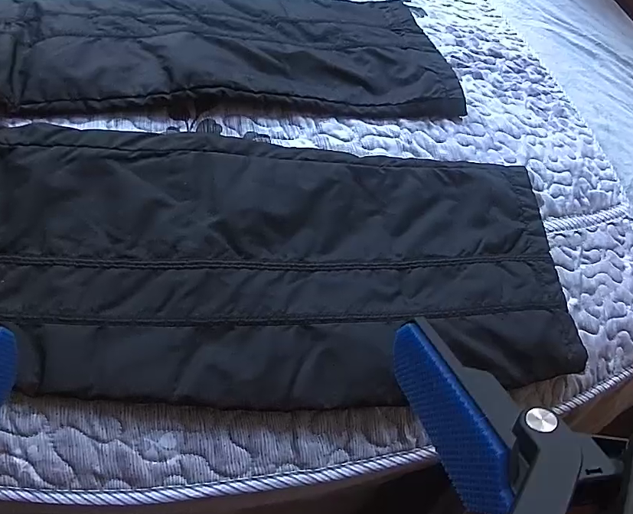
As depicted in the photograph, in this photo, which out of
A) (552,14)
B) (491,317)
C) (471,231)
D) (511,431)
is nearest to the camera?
(511,431)

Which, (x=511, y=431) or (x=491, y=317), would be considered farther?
(x=491, y=317)

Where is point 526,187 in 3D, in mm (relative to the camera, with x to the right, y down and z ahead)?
(207, -59, 422)

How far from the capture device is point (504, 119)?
0.48 meters

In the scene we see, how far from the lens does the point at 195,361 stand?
0.27 meters

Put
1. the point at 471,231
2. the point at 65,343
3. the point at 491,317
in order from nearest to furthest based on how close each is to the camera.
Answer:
the point at 65,343, the point at 491,317, the point at 471,231

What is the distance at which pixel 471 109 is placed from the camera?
47.7 cm

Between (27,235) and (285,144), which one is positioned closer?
(27,235)

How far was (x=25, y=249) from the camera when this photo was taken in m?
0.27

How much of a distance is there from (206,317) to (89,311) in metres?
0.07

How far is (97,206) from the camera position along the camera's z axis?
0.30 m

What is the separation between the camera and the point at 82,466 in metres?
0.23

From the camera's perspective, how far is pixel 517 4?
0.69 m

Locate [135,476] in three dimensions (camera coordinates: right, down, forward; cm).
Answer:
(-9.7, 13.3, 24.2)

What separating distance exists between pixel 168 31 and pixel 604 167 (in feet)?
1.73

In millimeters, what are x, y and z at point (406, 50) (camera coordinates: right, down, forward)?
(107, -217, 470)

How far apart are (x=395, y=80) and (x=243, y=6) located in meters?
0.19

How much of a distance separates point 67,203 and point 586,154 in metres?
0.55

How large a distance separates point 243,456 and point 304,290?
0.379ft

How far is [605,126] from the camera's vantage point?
553mm

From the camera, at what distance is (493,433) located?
0.284ft

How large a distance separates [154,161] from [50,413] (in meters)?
0.20

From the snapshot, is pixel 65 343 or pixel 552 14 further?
pixel 552 14
